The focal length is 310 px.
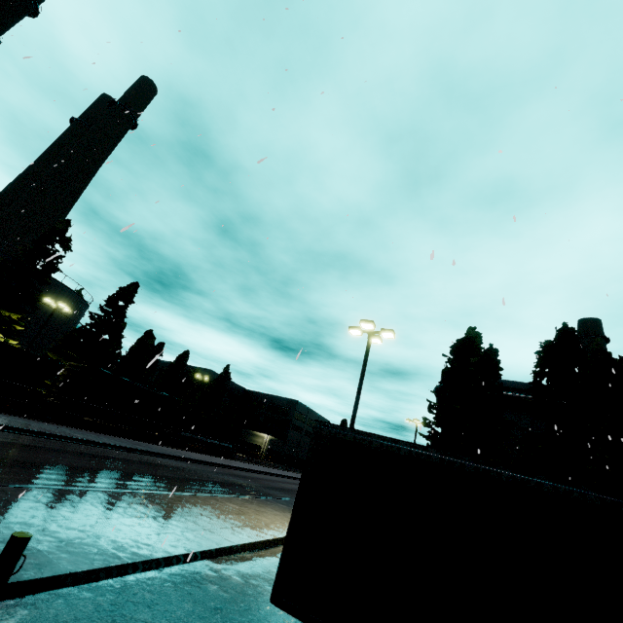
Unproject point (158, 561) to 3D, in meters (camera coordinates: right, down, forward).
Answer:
(-3.49, 5.68, 7.09)

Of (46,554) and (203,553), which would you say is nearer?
(46,554)

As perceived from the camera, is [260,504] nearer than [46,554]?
No

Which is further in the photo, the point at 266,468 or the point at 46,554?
the point at 266,468

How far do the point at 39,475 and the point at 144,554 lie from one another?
752 centimetres

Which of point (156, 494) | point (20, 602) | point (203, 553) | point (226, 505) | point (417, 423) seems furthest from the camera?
point (417, 423)

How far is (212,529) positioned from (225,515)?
8.13 feet

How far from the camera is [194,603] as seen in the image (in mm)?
6082

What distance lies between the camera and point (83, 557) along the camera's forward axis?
241 inches

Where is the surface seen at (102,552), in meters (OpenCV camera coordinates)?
(-4.39, 5.07, 6.55)

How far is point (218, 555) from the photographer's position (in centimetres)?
887

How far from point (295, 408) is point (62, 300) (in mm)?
53847

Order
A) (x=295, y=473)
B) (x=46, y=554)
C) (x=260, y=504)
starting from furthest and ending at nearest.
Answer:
(x=295, y=473) > (x=260, y=504) > (x=46, y=554)

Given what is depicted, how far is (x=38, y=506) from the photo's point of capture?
787 cm

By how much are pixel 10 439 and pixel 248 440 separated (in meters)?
58.3

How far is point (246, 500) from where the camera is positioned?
56.1 ft

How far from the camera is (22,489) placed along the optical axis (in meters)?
8.72

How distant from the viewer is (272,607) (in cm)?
681

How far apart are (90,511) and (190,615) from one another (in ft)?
16.1

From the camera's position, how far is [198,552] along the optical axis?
816cm

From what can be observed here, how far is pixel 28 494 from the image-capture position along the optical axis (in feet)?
27.9

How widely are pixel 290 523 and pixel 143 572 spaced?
14.6ft

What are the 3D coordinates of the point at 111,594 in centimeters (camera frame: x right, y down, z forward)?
(-358, 506, 557)
